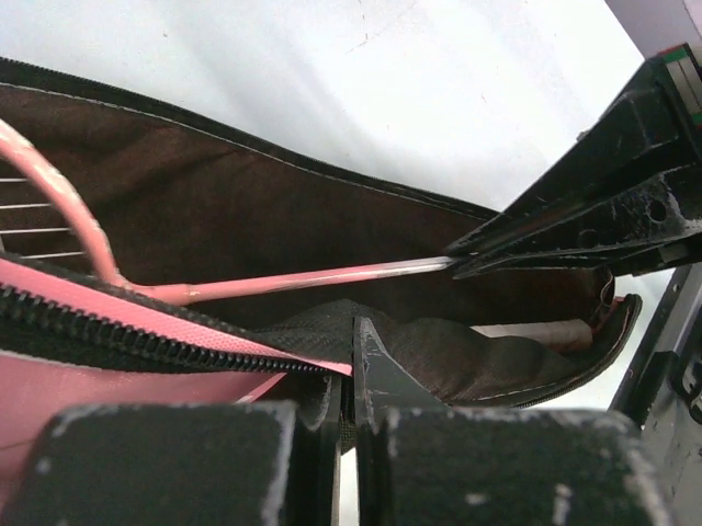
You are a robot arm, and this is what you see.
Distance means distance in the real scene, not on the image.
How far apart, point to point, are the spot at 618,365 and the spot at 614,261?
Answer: around 0.257 metres
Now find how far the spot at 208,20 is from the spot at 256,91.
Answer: around 0.059 metres
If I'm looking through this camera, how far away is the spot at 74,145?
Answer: around 0.231 metres
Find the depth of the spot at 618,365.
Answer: around 0.413 metres
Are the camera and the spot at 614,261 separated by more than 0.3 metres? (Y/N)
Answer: N
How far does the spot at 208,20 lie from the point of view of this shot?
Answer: around 0.303 metres
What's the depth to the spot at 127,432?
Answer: around 0.034 metres
